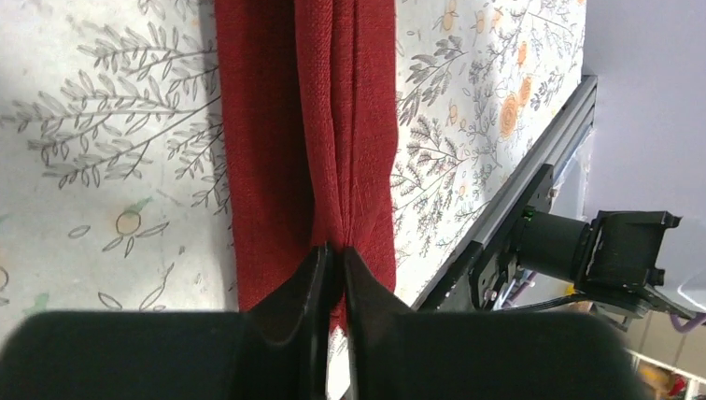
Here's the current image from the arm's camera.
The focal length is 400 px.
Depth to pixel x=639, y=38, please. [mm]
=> 536 millimeters
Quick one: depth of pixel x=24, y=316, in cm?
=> 11.5 centimeters
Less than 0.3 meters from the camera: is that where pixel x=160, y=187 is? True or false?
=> true
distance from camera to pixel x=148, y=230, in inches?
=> 5.4 inches
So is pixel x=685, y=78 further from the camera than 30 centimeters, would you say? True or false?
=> true
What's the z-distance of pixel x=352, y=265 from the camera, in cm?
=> 12.2 centimeters
